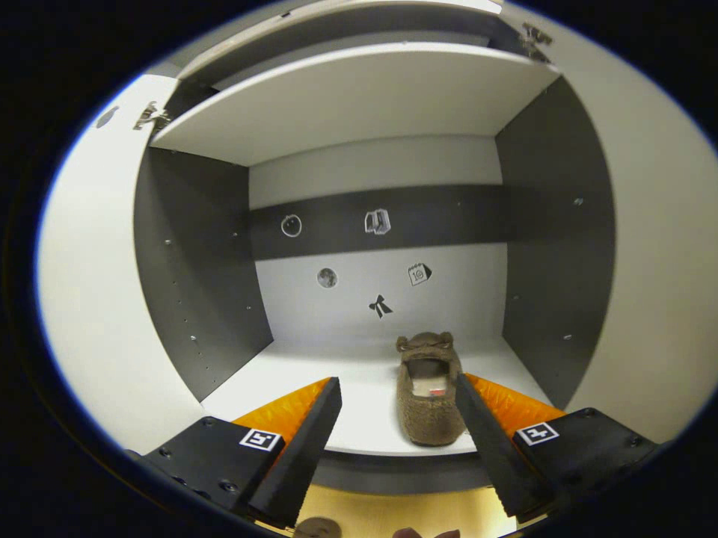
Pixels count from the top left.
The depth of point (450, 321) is 423 millimetres.
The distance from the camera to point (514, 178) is 286 millimetres.
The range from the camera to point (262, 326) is 484 millimetres.
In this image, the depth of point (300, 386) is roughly 331 millimetres.
